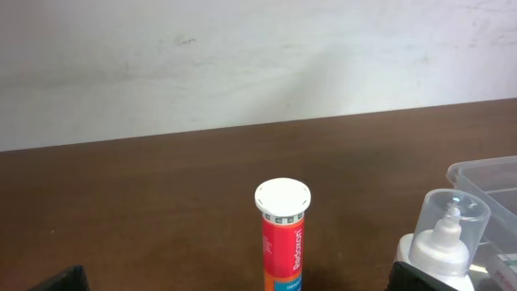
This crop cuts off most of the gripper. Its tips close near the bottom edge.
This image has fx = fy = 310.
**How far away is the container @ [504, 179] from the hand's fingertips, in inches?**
11.3 in

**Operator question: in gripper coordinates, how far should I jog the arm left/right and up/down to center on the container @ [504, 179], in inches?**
9.1 in right; 2.0 in down

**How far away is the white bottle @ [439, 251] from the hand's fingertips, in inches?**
6.0 in

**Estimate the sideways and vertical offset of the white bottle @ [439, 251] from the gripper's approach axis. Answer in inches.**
4.8 in right; 2.1 in down

